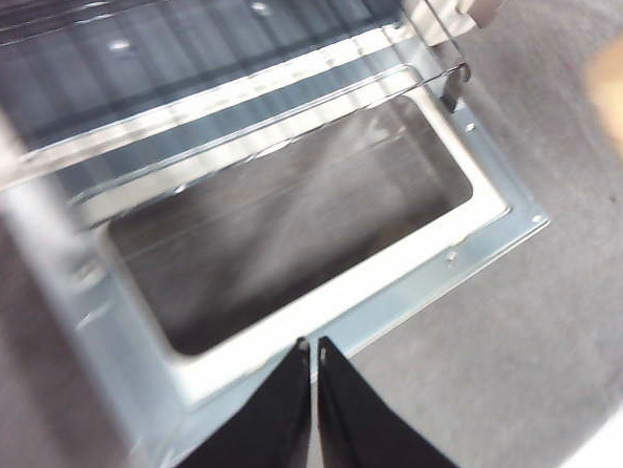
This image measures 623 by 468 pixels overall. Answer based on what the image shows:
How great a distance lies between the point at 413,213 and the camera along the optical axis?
1.147 feet

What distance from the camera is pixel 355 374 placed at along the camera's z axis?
3.80 inches

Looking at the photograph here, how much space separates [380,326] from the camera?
272 millimetres

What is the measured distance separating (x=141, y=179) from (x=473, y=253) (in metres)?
0.217

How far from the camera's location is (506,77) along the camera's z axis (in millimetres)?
419

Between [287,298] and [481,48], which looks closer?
[287,298]

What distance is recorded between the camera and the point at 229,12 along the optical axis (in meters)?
0.330

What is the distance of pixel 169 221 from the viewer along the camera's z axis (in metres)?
0.302

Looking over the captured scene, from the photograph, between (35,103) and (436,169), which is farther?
(436,169)

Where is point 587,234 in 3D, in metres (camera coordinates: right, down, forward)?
(0.223, 0.000, 0.386)

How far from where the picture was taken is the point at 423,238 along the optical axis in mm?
301

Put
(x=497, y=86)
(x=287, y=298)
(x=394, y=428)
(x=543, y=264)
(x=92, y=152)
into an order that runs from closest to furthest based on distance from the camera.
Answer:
(x=394, y=428) → (x=92, y=152) → (x=287, y=298) → (x=543, y=264) → (x=497, y=86)

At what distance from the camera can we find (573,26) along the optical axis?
0.466 m

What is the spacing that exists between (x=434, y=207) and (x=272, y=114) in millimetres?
138

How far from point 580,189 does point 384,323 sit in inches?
9.43

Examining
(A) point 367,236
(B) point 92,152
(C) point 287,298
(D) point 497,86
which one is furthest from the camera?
(D) point 497,86

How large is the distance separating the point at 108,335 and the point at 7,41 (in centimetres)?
18.6

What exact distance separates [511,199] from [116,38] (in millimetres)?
277

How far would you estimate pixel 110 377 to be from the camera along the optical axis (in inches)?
9.01

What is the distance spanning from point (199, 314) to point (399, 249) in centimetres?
12.8

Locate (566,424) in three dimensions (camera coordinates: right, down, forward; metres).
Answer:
(0.175, 0.131, 0.326)

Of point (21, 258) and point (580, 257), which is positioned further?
point (580, 257)

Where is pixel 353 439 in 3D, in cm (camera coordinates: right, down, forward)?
(0.7, 3.2, 7.4)
